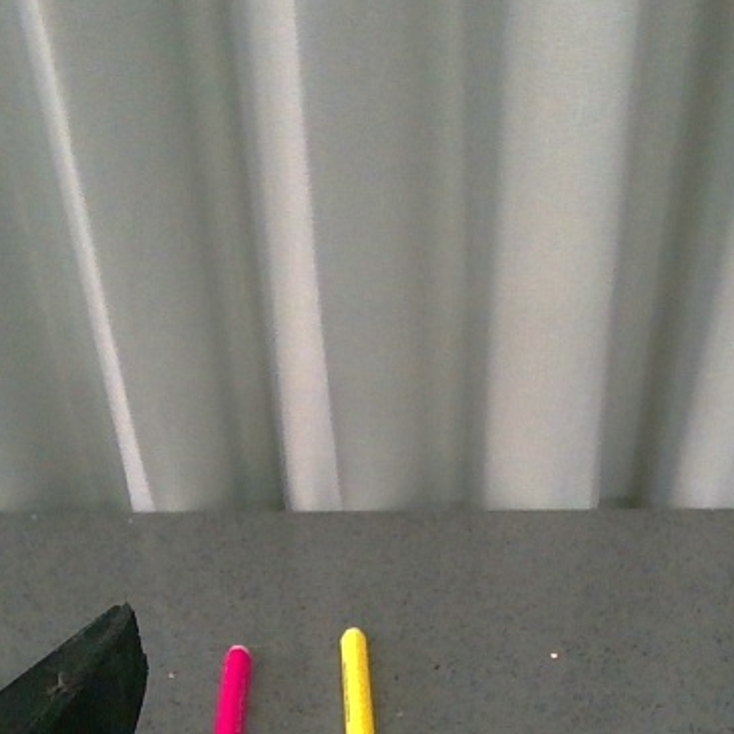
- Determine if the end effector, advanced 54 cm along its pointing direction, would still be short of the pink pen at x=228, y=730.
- no
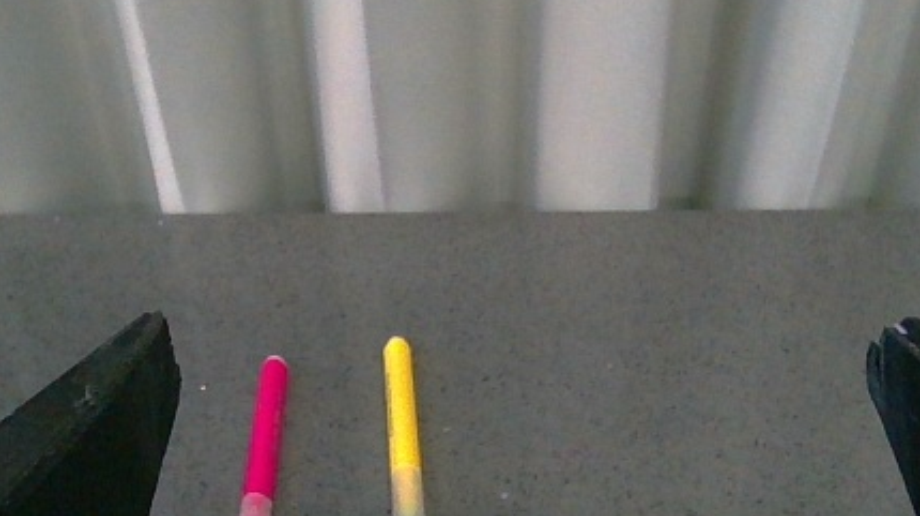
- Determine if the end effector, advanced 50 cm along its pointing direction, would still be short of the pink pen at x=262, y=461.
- no
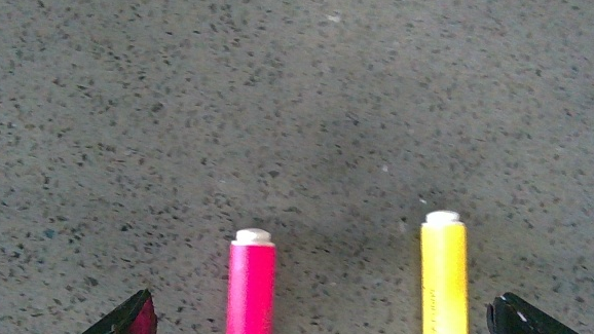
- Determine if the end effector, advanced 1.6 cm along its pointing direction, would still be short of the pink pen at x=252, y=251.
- yes
